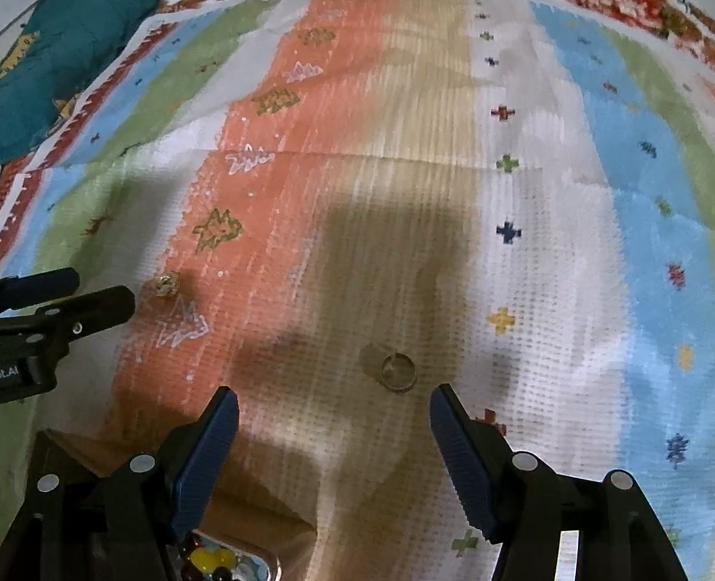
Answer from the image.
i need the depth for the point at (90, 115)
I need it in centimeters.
36.4
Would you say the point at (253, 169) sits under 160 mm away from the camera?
no
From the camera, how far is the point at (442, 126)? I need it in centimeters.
24.4
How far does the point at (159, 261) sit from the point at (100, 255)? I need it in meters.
0.073
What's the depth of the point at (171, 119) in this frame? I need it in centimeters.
29.6
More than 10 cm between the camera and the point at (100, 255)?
yes
